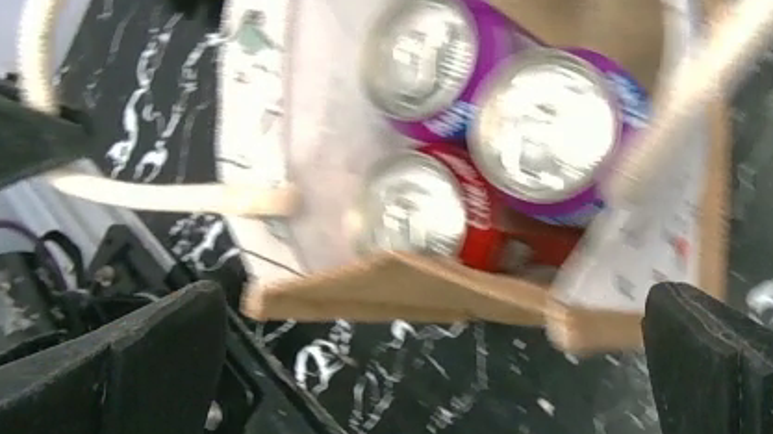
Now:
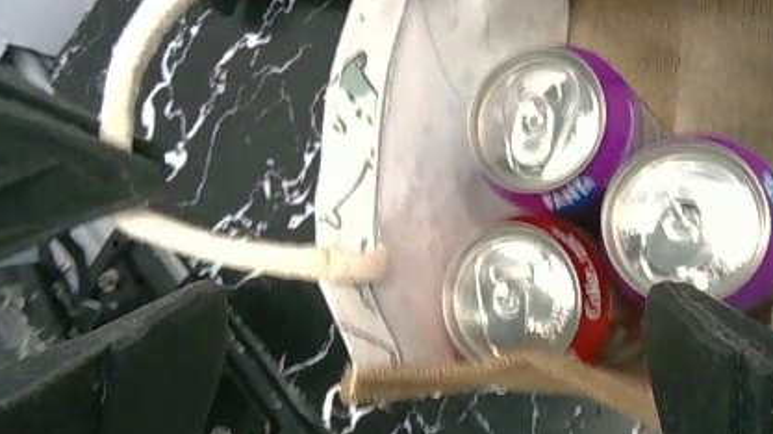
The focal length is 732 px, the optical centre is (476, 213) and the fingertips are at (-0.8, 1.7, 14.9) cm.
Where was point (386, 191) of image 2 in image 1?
[297, 138]
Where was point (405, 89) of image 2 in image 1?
[307, 46]
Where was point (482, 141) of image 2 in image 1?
[373, 81]
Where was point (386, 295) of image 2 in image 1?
[299, 230]
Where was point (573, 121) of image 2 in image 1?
[449, 51]
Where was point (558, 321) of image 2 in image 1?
[448, 232]
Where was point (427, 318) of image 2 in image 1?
[344, 250]
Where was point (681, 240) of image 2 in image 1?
[541, 142]
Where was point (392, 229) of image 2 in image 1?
[305, 172]
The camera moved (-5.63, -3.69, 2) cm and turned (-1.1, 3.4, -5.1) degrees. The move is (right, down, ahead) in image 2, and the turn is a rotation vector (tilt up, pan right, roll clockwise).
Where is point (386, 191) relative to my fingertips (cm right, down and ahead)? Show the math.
Same point in image 1: (297, 138)
Lens distortion: small
With the camera's turn undone = (297, 138) rotated by (1.1, -3.4, 5.1) degrees = (258, 105)
Shift in x = 258 - 386 = -128 px
Pixels from centre = 258 - 476 = -218 px
Depth = (focal length * move right - pixels from centre * move ahead) / shift = (732 * (-5.63) - (-218) * 2) / (-128) = (-4121.16 - (-436)) / (-128) = -3685.16 / (-128) = 28.8 cm
Right of the camera = (x - centre x) * depth / focal length = (386 - 476) * 28.8 / 732 = -3.5 cm
Down from the camera = (y - centre y) * depth / focal length = (191 - 213) * 28.8 / 732 = -0.9 cm
Offset = (right, down, depth) - fingertips = (-3.5, -0.9, 28.8) - (-0.8, 1.7, 14.9) = (-2.7, -2.6, 13.9) cm
Between the fingers? no
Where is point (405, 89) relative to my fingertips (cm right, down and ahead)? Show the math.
Same point in image 1: (307, 46)
Lens distortion: small
With the camera's turn undone = (307, 46) rotated by (1.1, -3.4, 5.1) degrees = (276, 12)
Shift in x = 276 - 405 = -129 px
Pixels from centre = 276 - 476 = -200 px
Depth = (focal length * move right - pixels from centre * move ahead) / shift = (732 * (-5.63) - (-200) * 2) / (-129) = (-4121.16 - (-400)) / (-129) = -3721.16 / (-129) = 28.8 cm
Right of the camera = (x - centre x) * depth / focal length = (405 - 476) * 28.8 / 732 = -2.8 cm
Down from the camera = (y - centre y) * depth / focal length = (89 - 213) * 28.8 / 732 = -4.9 cm
Offset = (right, down, depth) - fingertips = (-2.8, -4.9, 28.8) - (-0.8, 1.7, 14.9) = (-2.0, -6.6, 13.9) cm
Between the fingers? no
